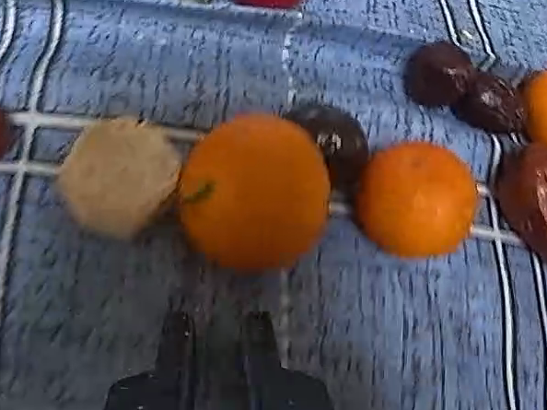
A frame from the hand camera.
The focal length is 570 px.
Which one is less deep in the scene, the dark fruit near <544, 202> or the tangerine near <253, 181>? tangerine
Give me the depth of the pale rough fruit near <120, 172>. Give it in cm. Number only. 13.0
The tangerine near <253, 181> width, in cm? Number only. 3.4
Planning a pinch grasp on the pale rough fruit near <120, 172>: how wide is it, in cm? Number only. 2.7
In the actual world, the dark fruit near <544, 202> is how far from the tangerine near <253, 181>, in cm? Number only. 9.2
